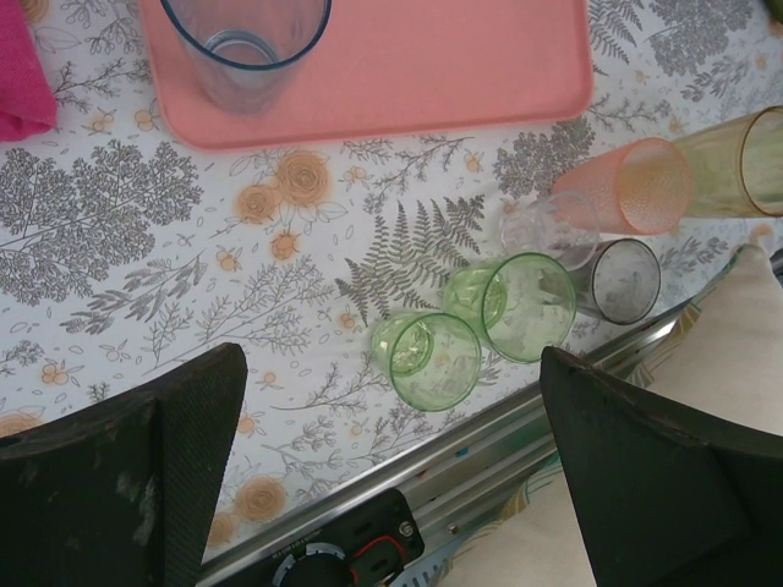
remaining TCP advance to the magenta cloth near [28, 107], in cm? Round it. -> 20 centimetres.
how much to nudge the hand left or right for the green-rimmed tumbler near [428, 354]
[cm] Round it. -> 3 centimetres to the right.
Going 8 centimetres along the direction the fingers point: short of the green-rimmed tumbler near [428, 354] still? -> Yes.
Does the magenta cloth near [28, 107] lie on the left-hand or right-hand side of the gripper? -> Left.
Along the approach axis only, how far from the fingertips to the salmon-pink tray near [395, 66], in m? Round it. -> 0.32 metres.
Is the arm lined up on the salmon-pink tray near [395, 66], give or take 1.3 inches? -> No.
